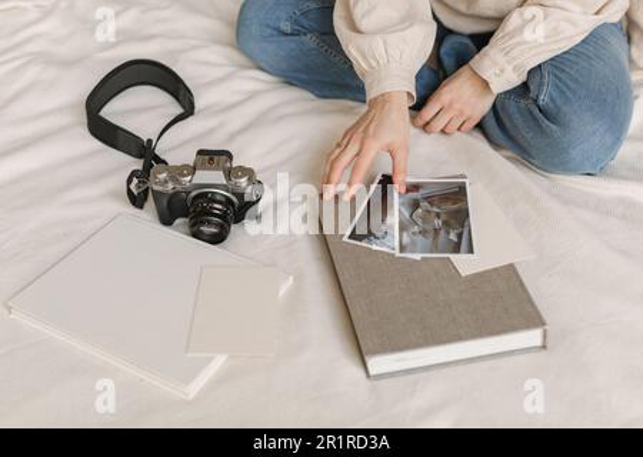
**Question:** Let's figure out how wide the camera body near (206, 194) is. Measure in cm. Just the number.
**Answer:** 12.5

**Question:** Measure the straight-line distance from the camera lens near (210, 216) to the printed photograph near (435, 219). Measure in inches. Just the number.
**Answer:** 10.2

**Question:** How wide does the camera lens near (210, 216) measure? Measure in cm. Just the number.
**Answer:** 5.8

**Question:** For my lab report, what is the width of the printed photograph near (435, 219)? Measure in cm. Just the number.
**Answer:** 9.3

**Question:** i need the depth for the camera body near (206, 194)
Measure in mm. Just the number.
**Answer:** 1150

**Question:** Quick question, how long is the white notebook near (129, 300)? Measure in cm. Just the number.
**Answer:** 28.0

